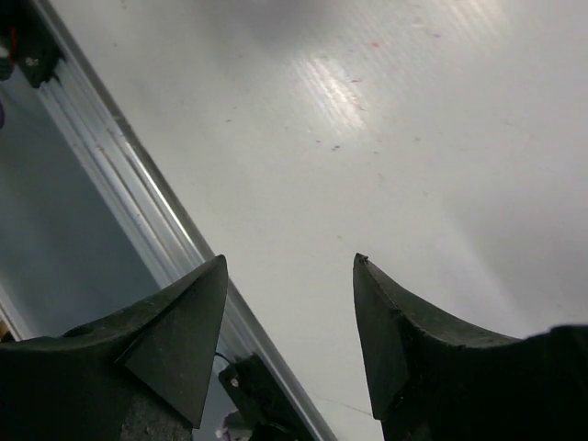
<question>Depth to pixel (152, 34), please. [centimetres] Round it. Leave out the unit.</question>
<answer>35</answer>
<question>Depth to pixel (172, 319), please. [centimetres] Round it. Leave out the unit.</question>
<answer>9</answer>
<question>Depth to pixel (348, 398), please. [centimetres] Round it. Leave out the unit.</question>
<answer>35</answer>
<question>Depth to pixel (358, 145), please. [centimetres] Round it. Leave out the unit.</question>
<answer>28</answer>
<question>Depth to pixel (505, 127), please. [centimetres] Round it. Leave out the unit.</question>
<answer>23</answer>
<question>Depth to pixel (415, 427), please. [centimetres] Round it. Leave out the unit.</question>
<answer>7</answer>
